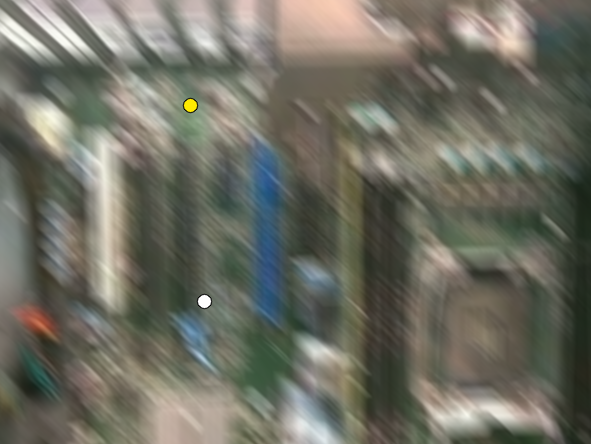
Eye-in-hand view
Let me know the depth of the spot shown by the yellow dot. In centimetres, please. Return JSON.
{"answer_cm": 33.4}
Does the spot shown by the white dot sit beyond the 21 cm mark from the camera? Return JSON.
{"answer": true}
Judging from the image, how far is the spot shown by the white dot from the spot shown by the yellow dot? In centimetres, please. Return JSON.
{"answer_cm": 10.2}
